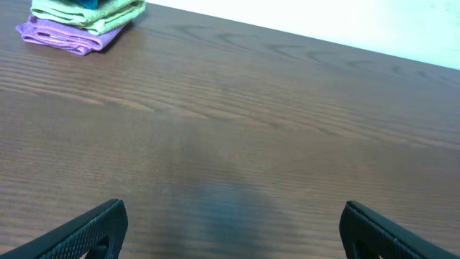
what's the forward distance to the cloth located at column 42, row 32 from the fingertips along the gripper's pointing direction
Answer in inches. About 11.5 in, forward only.
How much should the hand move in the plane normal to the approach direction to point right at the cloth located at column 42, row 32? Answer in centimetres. Move 27.6 cm to the left and 5.2 cm up.
